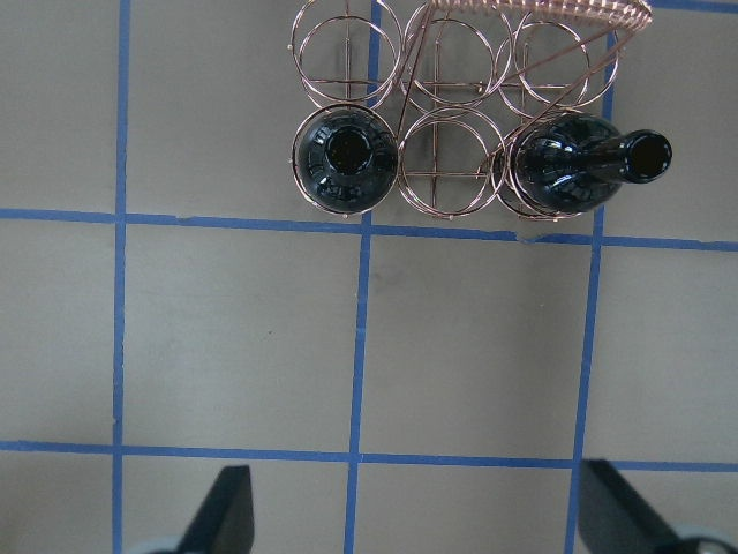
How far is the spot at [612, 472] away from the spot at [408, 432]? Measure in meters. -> 0.438
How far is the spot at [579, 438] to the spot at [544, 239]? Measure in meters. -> 0.215
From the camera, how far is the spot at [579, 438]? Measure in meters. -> 0.565
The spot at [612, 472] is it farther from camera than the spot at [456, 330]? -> no
